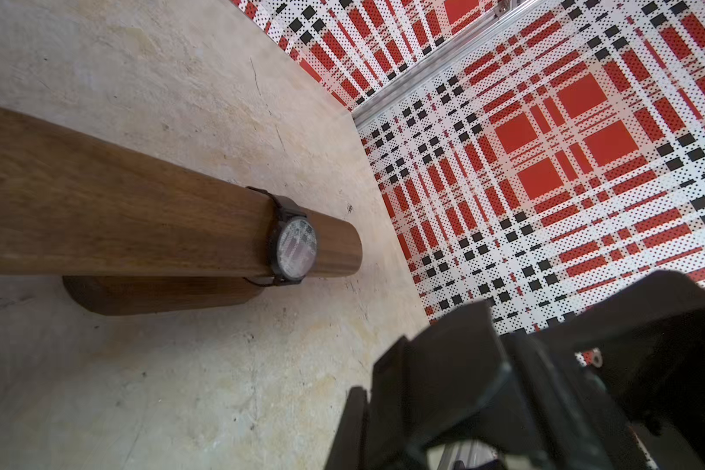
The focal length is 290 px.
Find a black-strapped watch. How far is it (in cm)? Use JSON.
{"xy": [293, 237], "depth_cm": 18.8}
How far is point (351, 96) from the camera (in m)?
0.771
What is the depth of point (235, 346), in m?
0.225
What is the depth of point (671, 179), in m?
0.570
